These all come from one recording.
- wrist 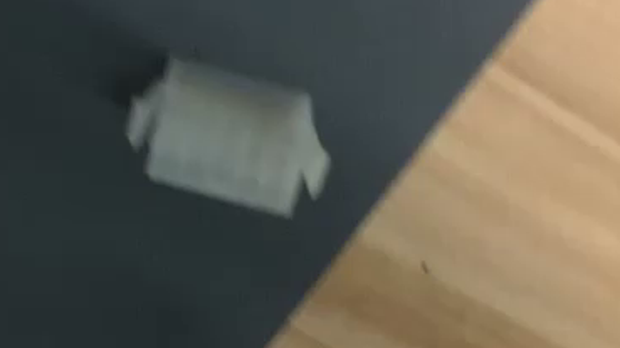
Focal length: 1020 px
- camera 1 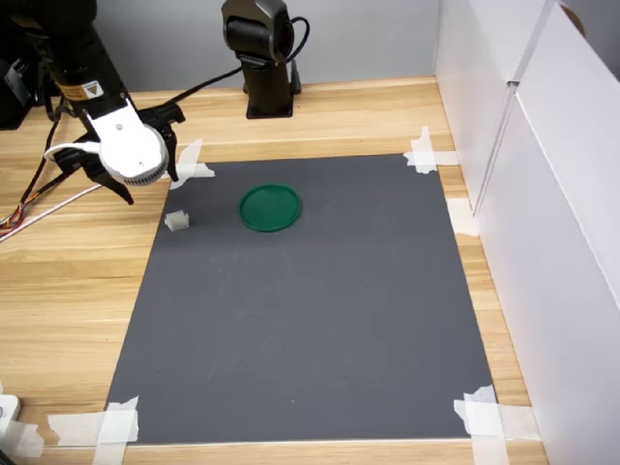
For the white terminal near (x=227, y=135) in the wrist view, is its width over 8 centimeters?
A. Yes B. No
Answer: B
